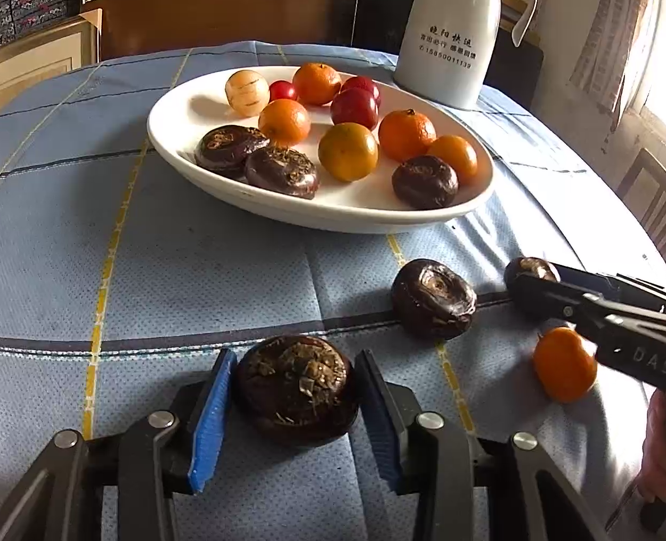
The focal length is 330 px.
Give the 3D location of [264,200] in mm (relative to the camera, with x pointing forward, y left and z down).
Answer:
(137, 29, -30)

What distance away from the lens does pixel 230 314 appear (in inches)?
5.50

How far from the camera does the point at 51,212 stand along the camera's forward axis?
155 mm

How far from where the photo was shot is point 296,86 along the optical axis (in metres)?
0.277

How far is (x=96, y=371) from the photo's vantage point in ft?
0.348

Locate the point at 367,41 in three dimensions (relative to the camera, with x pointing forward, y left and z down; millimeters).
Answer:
(958, -147, -809)

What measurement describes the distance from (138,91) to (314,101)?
218 millimetres

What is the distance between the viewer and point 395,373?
0.137 metres

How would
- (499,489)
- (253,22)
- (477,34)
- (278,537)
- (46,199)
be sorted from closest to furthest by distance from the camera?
(499,489), (278,537), (46,199), (477,34), (253,22)

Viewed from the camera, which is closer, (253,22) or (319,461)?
(319,461)

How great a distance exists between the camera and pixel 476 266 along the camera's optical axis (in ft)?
0.635

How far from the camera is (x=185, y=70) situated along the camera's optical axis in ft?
1.166

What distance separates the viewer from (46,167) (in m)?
0.183

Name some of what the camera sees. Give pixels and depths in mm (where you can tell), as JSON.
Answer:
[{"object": "orange", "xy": [563, 364], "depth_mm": 126}, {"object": "white jug", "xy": [452, 18], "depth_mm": 332}, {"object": "wooden chair", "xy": [662, 215]}, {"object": "blue checked cloth", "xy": [33, 247], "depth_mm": 135}, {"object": "dark water chestnut", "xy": [297, 396]}, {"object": "white oval plate", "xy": [193, 172], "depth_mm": 140}]

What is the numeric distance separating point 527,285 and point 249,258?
15.3 cm

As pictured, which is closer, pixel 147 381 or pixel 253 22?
pixel 147 381

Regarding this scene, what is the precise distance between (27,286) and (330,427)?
0.555 feet

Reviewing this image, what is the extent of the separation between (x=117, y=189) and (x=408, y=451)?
0.218 meters
